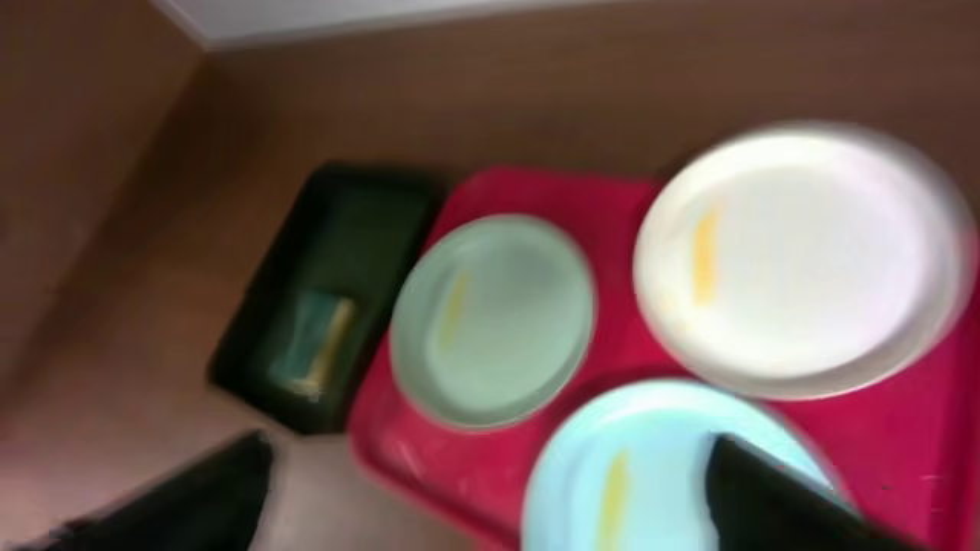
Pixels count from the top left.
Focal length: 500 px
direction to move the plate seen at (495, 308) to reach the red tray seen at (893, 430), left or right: right
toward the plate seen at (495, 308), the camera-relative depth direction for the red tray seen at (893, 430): farther
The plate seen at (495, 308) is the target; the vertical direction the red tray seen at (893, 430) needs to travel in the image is up.
